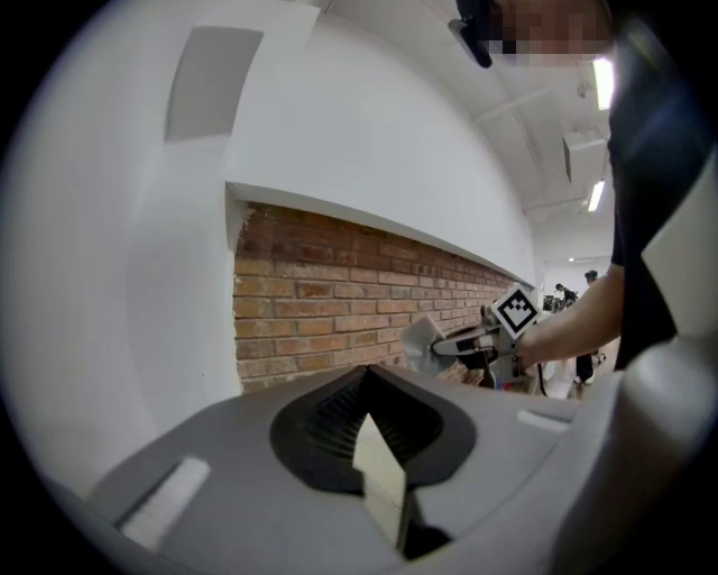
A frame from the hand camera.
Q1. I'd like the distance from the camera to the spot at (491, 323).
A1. 23.8 cm

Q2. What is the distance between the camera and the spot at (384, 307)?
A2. 66.4 cm

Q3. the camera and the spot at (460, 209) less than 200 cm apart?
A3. yep

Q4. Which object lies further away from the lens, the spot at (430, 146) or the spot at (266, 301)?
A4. the spot at (430, 146)

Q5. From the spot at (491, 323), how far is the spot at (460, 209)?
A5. 73.0 cm

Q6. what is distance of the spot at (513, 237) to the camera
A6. 145.2 cm

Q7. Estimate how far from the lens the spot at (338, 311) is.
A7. 56.2 cm

